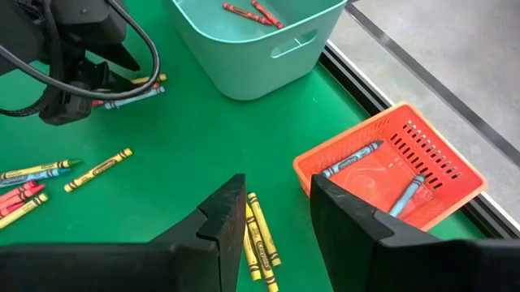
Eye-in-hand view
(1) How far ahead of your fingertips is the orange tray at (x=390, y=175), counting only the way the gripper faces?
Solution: about 6.9in
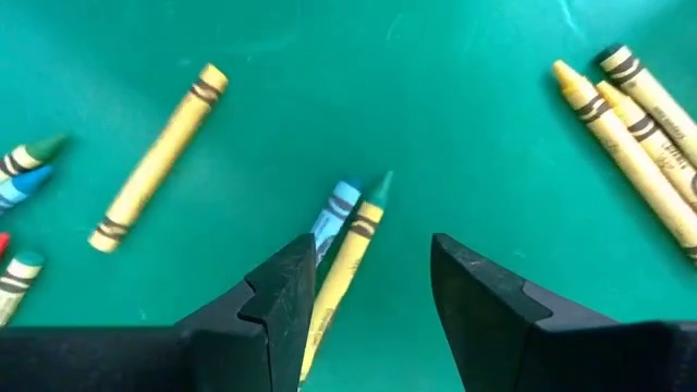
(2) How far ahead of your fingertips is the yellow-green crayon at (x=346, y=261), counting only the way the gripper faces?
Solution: about 0.5in
